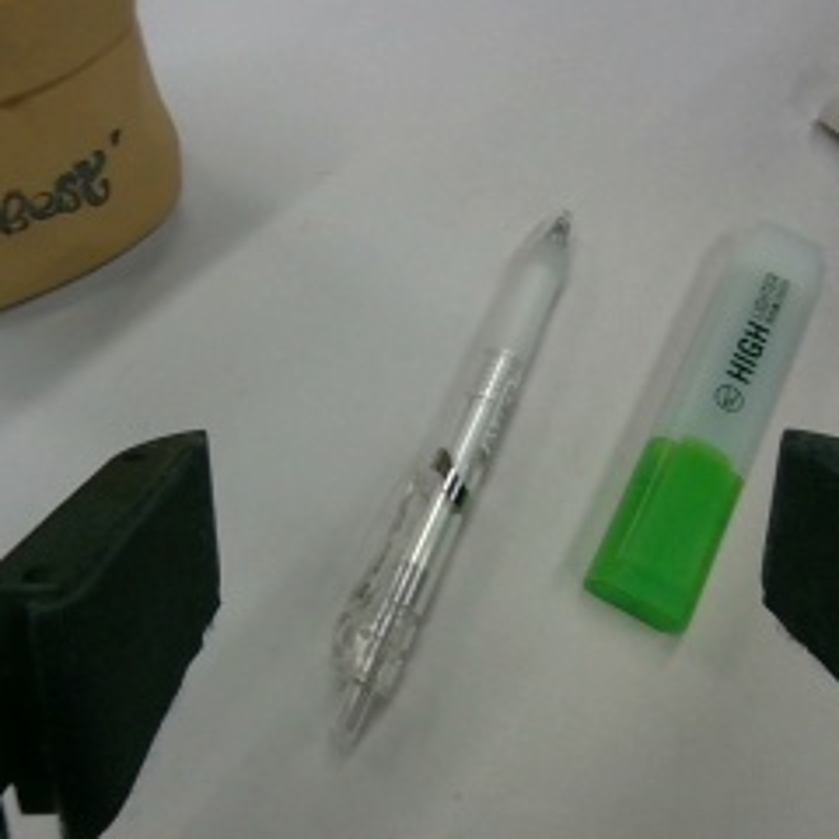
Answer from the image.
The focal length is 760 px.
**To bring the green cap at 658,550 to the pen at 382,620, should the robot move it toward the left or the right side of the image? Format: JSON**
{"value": "left"}

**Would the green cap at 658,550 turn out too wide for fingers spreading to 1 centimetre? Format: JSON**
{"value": true}

